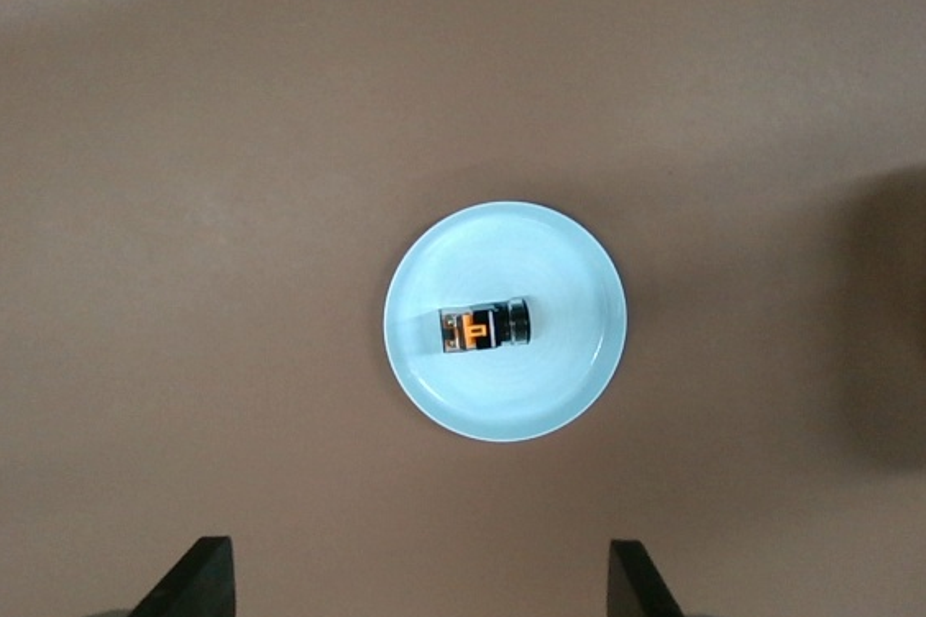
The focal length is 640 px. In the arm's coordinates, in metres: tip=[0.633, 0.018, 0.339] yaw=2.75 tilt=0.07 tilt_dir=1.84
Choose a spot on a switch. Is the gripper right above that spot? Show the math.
Switch: at (486, 329)
Going straight down, the gripper lands at: (429, 351)
Error right in the image ≈ 0.042 m
Error up in the image ≈ 0.022 m
Image right, in the arm's axes = (cos(yaw), sin(yaw)) = (cos(2.75), sin(2.75)) = (-0.924, 0.382)
Image up, in the arm's axes = (-sin(yaw), cos(yaw)) = (-0.382, -0.924)
Move = error right × image right + error up × image up = 0.042 × (-0.924, 0.382) + 0.022 × (-0.382, -0.924) = (-0.047, -0.004) m
New position = tip + move = (0.633, 0.018) + (-0.047, -0.004) = (0.586, 0.014) m
Length of the move = √((-0.047)² + (-0.004)²) = 0.047 m
Lined up (within 0.02 m)? 0.047 ≥ 0.02, so no
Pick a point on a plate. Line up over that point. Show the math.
Plate: at (506, 401)
Going straight down, the gripper lands at: (429, 351)
Error right in the image ≈ 0.060 m
Error up in the image ≈ -0.042 m
Image right, in the arm's axes = (cos(yaw), sin(yaw)) = (cos(2.75), sin(2.75)) = (-0.924, 0.382)
Image up, in the arm's axes = (-sin(yaw), cos(yaw)) = (-0.382, -0.924)
Move = error right × image right + error up × image up = 0.060 × (-0.924, 0.382) + (-0.042) × (-0.382, -0.924) = (-0.039, 0.062) m
New position = tip + move = (0.633, 0.018) + (-0.039, 0.062) = (0.594, 0.080) m
Length of the move = √((-0.039)² + 0.062²) = 0.073 m
Lined up to begin with (within 0.02 m)? 0.073 ≥ 0.02, so no
